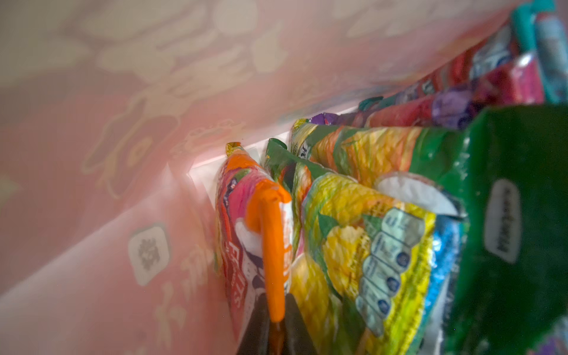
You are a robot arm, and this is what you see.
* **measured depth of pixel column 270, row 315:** 2.8 inches.
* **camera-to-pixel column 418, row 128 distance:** 3.0 inches.
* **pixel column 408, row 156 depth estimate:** 3.0 inches.
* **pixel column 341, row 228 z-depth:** 3.2 inches.
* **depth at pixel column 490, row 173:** 2.4 inches.
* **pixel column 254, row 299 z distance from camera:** 3.7 inches.
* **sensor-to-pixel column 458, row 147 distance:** 2.5 inches.
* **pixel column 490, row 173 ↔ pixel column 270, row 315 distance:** 3.3 inches.
